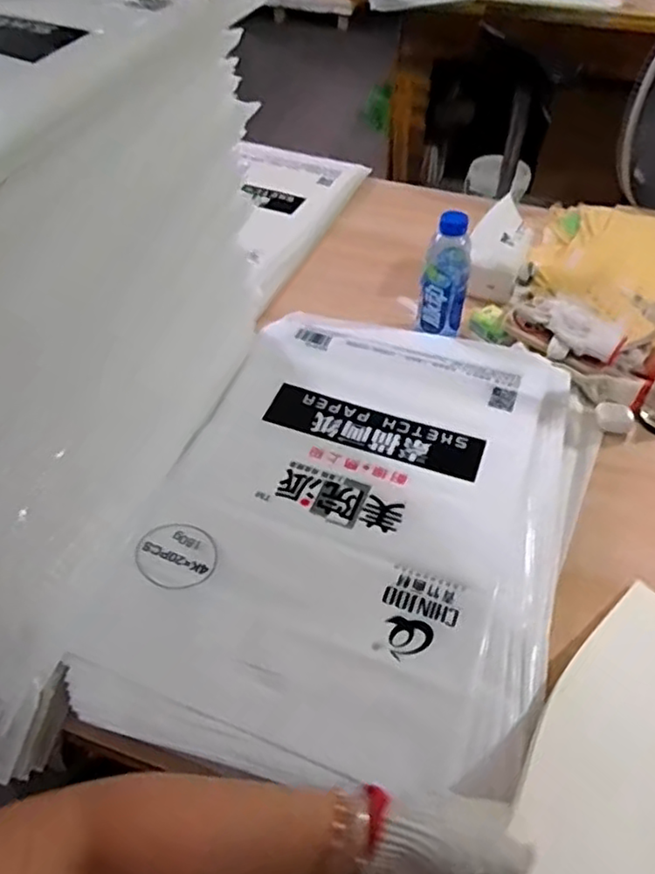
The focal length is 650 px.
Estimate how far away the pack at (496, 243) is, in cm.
108.2
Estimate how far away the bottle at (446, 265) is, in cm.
95.4
